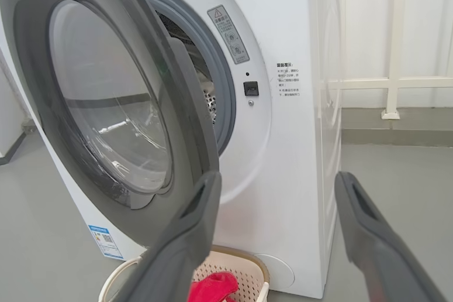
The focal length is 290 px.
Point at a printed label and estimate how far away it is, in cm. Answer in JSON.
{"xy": [218, 14], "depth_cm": 40.1}
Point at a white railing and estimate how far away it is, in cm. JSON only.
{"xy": [444, 81], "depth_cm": 110.5}
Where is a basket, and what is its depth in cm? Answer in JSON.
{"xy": [228, 260], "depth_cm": 55.9}
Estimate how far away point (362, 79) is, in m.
1.190
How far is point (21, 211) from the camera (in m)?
1.054
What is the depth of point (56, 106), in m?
0.538
